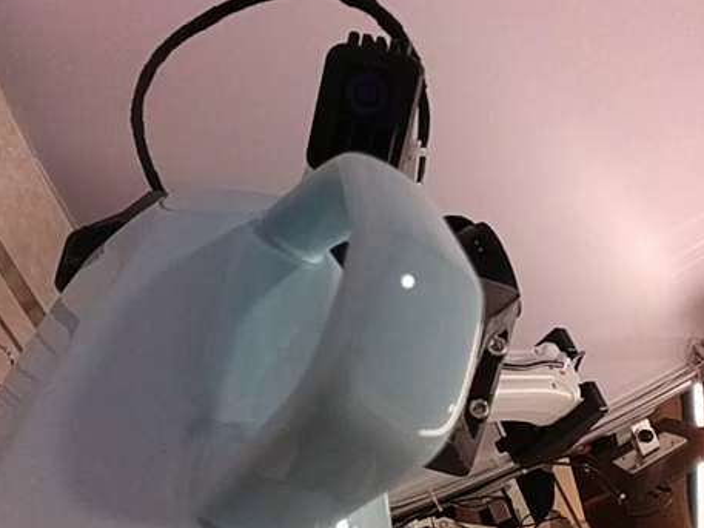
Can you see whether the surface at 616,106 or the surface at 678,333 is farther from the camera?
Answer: surface at 678,333
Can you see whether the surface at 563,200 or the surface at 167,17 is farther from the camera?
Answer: surface at 563,200
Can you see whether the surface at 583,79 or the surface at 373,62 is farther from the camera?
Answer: surface at 583,79
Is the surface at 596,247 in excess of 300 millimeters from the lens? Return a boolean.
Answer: True
